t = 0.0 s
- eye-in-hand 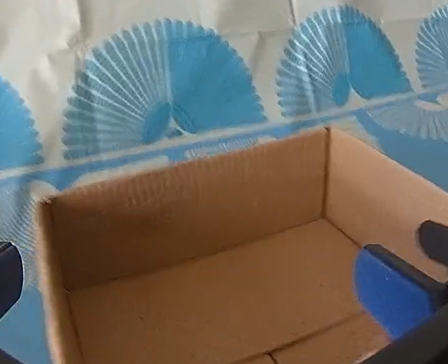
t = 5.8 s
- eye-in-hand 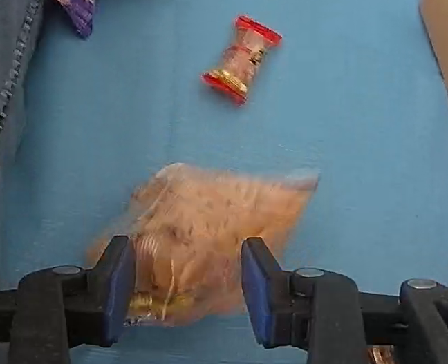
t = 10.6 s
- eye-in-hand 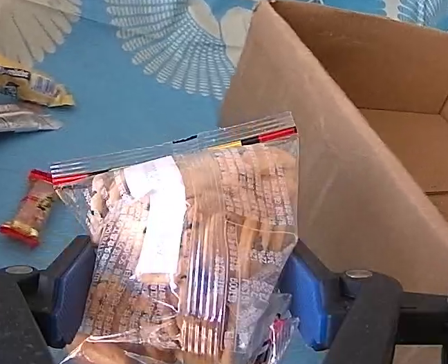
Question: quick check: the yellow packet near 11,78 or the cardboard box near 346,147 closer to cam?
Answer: cardboard box

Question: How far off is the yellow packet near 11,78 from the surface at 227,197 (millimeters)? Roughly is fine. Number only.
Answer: 319

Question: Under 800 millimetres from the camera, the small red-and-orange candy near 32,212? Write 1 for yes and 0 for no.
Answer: 1

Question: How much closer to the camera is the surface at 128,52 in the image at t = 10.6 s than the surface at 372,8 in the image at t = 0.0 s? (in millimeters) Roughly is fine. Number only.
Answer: 267

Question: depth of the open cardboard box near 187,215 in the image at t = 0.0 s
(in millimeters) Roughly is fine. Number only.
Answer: 450

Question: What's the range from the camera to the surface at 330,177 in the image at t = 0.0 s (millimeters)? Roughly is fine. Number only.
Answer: 496

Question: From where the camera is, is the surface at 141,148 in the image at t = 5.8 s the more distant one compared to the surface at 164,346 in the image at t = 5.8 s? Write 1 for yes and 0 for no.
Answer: 1

